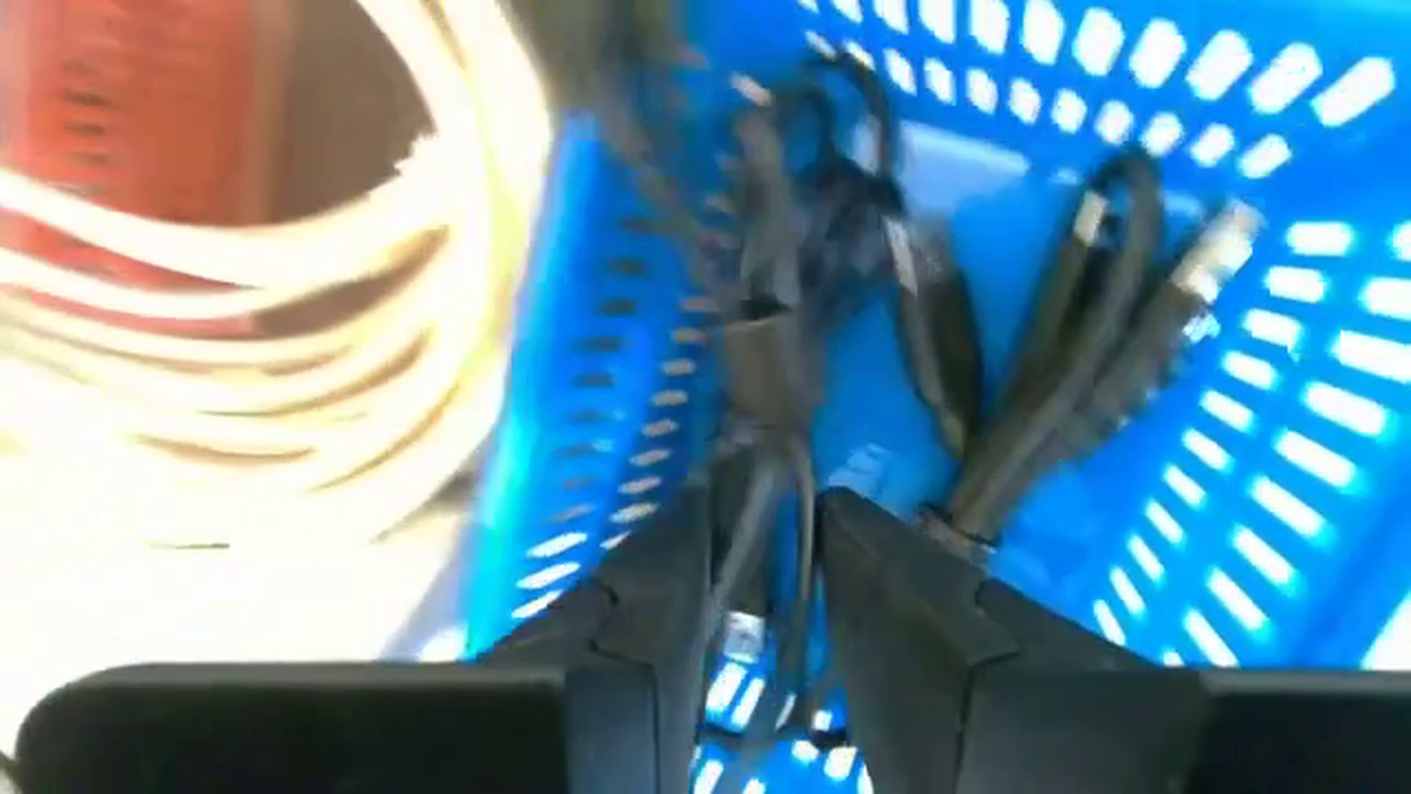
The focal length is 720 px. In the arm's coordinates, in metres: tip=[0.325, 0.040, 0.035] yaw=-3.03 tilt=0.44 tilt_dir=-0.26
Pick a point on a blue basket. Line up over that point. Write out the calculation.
Blue basket: pixel (1218, 541)
Spot straight below the gripper: (771, 515)
Offset right in the picture ≈ 0.063 m
Offset up in the picture ≈ -0.004 m
Picture right, in the arm's axes = (cos(yaw), sin(yaw)) = (cos(-3.03), sin(-3.03)) = (-0.994, -0.111)
Picture up, in the arm's axes = (-sin(yaw), cos(yaw)) = (0.111, -0.994)
Move = offset right × picture right + offset up × picture up = 0.063 × (-0.994, -0.111) + (-0.004) × (0.111, -0.994) = (-0.063, -0.003) m
New position = tip + move = (0.325, 0.040) + (-0.063, -0.003) = (0.262, 0.037) m
Distance to move = √((-0.063)² + (-0.003)²) = 0.063 m
Lined up already (within 0.02 m)? 0.063 ≥ 0.02, so no
